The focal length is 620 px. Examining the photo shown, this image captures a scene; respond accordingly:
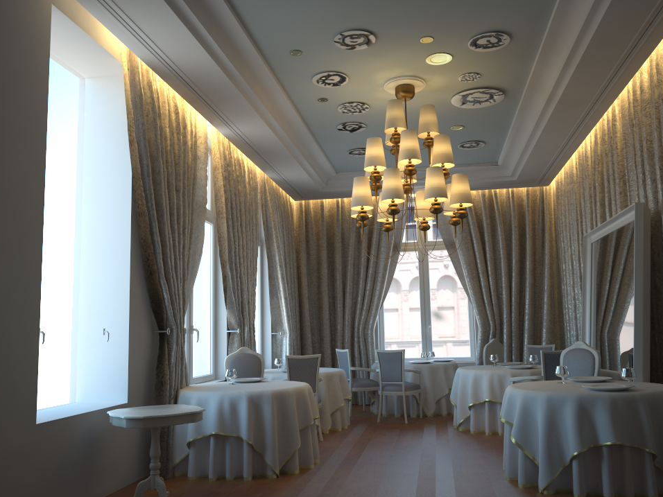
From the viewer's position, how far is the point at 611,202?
26.5ft

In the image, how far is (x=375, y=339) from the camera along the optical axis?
1209cm

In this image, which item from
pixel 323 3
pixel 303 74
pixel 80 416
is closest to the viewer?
pixel 80 416

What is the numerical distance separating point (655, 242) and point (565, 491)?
2860 mm

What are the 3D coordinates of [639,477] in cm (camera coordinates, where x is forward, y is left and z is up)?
(500, -251, -187)

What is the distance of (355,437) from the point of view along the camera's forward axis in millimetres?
8156

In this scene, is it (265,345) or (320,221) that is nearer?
(265,345)

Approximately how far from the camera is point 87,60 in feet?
19.7

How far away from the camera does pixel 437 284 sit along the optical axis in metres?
18.6

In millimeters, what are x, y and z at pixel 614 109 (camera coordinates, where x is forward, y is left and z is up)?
(7735, -3564, 1753)

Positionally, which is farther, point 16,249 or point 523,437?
point 523,437

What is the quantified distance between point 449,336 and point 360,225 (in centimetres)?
1181

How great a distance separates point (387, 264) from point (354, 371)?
7.12 feet

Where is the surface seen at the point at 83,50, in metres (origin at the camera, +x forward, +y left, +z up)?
(5.79, 2.32, 1.85)

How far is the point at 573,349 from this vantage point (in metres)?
6.89

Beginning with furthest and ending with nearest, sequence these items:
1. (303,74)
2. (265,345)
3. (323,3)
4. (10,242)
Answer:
1. (265,345)
2. (303,74)
3. (323,3)
4. (10,242)

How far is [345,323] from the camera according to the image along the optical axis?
11901mm

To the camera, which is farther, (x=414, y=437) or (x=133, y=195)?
(x=414, y=437)

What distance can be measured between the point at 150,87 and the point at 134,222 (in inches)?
56.3

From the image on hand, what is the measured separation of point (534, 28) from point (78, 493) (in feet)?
19.4

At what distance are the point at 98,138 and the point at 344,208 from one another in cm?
675

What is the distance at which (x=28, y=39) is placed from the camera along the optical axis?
466 centimetres

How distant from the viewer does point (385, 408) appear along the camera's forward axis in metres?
9.96
